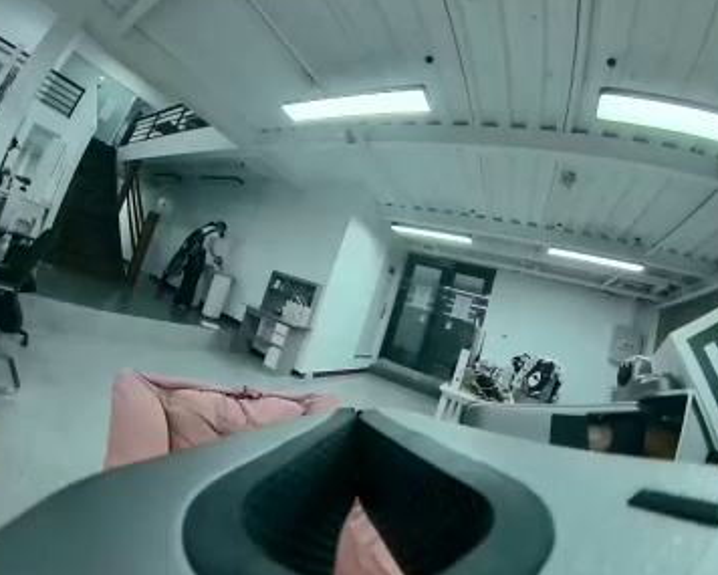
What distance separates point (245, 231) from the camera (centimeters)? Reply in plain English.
The depth of point (245, 231) is 463.9 cm.
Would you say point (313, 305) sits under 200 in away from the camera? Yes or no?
Yes
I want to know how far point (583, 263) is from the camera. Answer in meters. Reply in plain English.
The z-distance from the camera to point (583, 263) is 4.013 m.
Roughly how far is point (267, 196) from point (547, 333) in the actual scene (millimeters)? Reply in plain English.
The segment joining point (267, 196) and point (547, 333) has a length of 5185 mm.
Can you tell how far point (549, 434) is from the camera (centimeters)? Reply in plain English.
From the lens, point (549, 434) is about 13.6 cm away.
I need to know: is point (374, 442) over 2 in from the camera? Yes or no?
Yes
